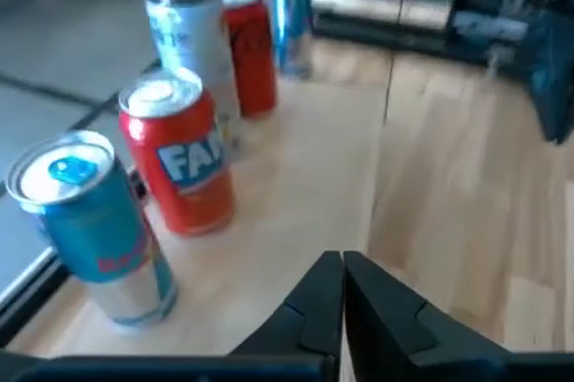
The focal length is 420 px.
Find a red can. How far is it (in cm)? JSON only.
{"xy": [168, 107], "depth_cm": 26.4}
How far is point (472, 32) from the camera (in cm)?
30.8
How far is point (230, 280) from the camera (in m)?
0.314
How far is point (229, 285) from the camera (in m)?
0.312
